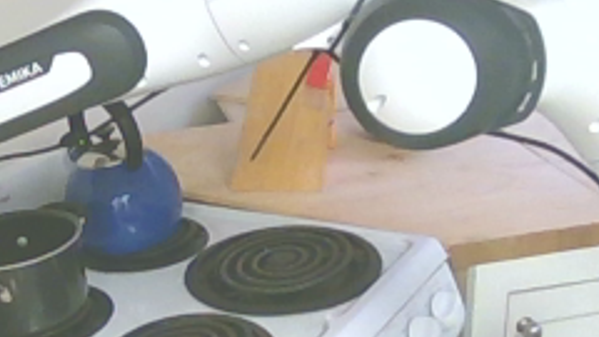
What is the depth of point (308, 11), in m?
0.648
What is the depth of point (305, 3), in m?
0.644
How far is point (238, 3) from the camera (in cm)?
65.0
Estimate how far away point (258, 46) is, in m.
0.670
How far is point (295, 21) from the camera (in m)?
0.653
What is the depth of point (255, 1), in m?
0.647
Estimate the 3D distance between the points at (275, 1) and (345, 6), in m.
0.046
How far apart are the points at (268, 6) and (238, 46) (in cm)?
3.7
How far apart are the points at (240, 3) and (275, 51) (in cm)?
4.6
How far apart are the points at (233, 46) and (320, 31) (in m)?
0.059
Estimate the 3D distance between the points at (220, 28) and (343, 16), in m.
0.081
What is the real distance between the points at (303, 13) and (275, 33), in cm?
2.3
